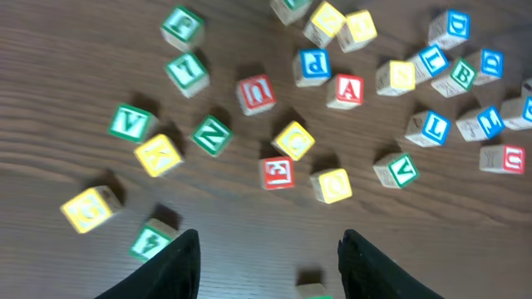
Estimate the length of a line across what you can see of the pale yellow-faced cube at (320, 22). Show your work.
Real size ≈ 3.2 cm
Endpoints: (312, 16), (335, 34)
Size in the image = √((335 - 312)² + (34 - 16)²) = 29 px
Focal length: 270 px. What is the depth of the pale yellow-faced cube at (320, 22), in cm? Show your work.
Depth = focal length · real size / size in the image = 270 · 3.2 / 29 = 29.8 cm
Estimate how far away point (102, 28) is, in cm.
27.6
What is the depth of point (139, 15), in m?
0.28
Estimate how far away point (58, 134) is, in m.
0.26
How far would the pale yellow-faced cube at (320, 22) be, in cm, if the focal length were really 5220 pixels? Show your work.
Depth = focal length · real size / size in the image = 5220 · 3.2 / 29 = 576.0 cm
